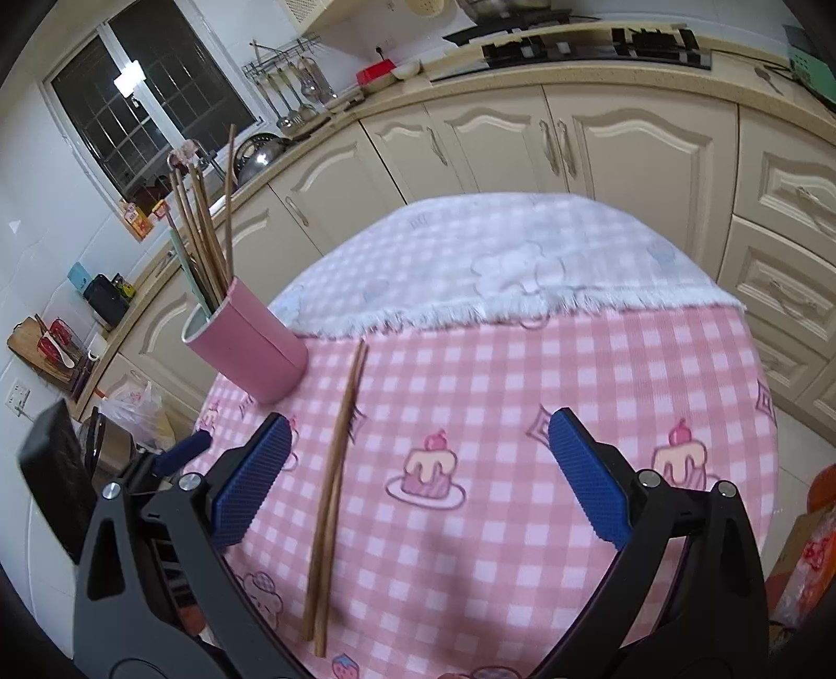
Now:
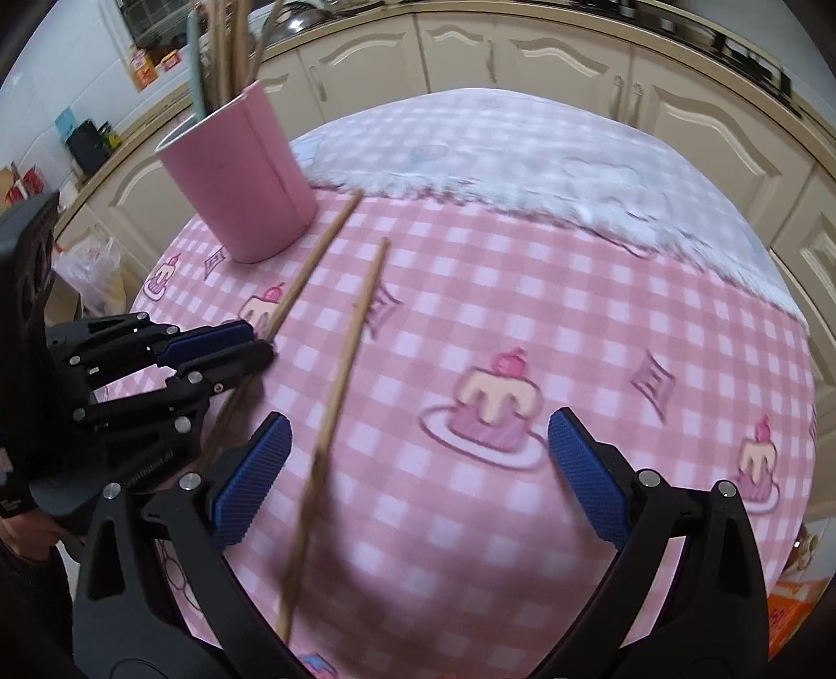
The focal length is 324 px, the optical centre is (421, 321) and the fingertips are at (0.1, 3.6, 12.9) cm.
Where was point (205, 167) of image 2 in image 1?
[219, 351]
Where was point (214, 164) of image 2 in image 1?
[224, 347]
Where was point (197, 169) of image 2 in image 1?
[215, 352]
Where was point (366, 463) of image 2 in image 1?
[358, 519]
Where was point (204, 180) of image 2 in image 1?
[222, 358]
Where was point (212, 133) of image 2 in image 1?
[217, 328]
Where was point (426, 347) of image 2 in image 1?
[384, 441]
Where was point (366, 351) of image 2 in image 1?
[350, 451]
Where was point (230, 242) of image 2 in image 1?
[252, 392]
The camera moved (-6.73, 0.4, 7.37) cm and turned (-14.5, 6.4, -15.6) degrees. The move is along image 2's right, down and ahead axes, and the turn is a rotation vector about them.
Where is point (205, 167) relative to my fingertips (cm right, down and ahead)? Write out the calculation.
In image 1: (219, 351)
Lens distortion: too large to triangulate
Depth by eye ≈ 13.7 cm
Right of the camera ≈ -12.2 cm
Down from the camera ≈ -8.7 cm
From the fingertips = (right, down, depth) - fingertips = (-12.2, -8.7, 13.7) - (0.1, 3.6, 12.9) = (-12.3, -12.3, 0.8) cm
Between the fingers? no
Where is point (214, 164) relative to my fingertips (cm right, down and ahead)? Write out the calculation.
In image 1: (224, 347)
Lens distortion: too large to triangulate
Depth by eye ≈ 13.8 cm
Right of the camera ≈ -11.6 cm
Down from the camera ≈ -8.8 cm
From the fingertips = (right, down, depth) - fingertips = (-11.6, -8.8, 13.8) - (0.1, 3.6, 12.9) = (-11.7, -12.4, 0.9) cm
Between the fingers? no
